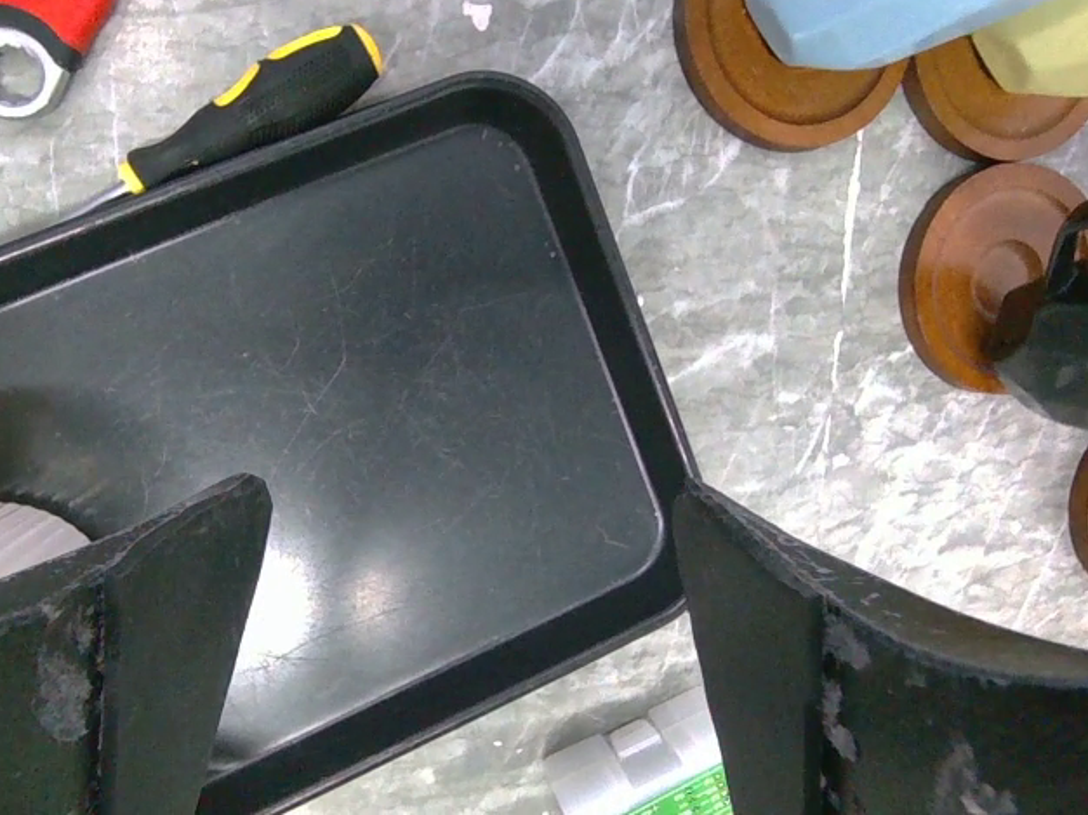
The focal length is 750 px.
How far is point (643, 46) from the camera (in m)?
0.318
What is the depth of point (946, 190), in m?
0.349
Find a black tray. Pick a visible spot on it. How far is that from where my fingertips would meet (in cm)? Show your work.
Where the fingertips would meet: at (467, 490), depth ~ 14.9 cm
Black tray: at (339, 324), depth ~ 30.6 cm
Ahead = object depth - fingertip depth = 30.6 - 14.9 = 15.7 cm
Right of the fingertips ~ -5.9 cm
Down from the fingertips ~ -4.9 cm
Total distance = sqrt(ahead**2 + right**2 + down**2) = sqrt(15.7**2 + (-5.9)**2 + (-4.9)**2) = 17.5 cm
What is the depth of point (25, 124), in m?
0.276
